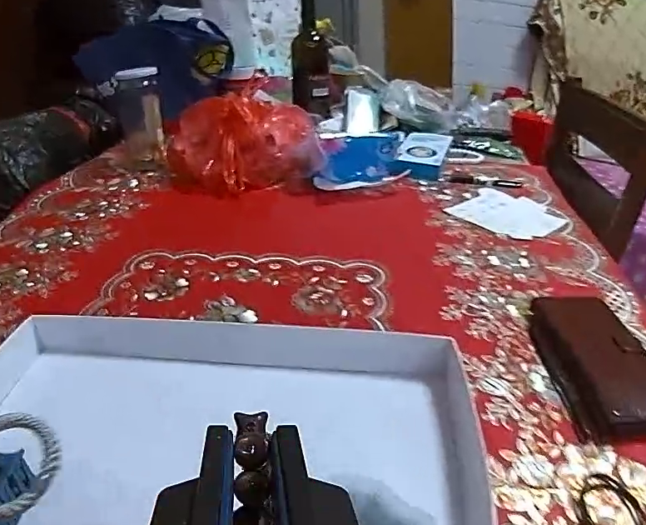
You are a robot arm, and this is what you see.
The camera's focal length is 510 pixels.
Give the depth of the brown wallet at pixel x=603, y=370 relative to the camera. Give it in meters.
~0.350 m.
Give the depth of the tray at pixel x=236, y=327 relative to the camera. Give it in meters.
~0.369 m.
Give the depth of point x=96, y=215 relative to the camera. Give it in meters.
~0.657 m.
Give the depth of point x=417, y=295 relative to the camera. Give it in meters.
~0.478 m.
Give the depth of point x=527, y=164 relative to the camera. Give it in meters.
~0.903 m.
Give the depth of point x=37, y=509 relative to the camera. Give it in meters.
~0.243 m.
